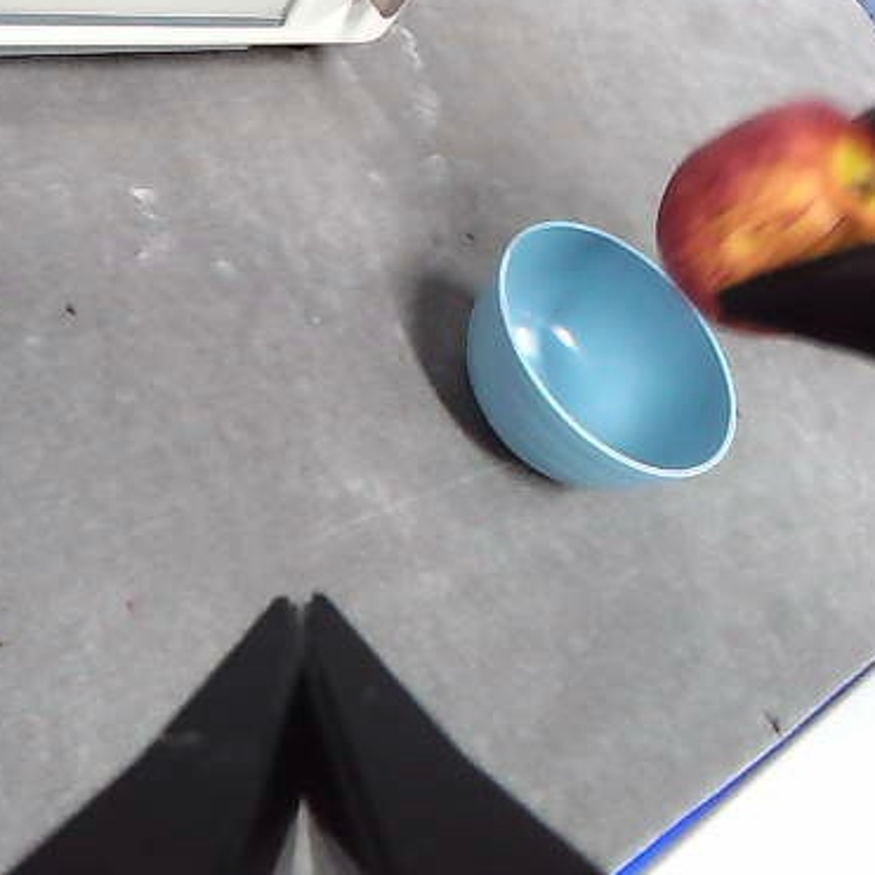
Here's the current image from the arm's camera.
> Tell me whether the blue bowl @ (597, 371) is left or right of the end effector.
right
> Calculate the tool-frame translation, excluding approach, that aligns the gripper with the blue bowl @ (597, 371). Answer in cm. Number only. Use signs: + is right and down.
(13.5, 10.5)
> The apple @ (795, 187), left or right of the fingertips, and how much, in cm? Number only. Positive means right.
13.4
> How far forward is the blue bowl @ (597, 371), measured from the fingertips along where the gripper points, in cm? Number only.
35.9
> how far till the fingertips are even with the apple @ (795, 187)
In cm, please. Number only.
18.9
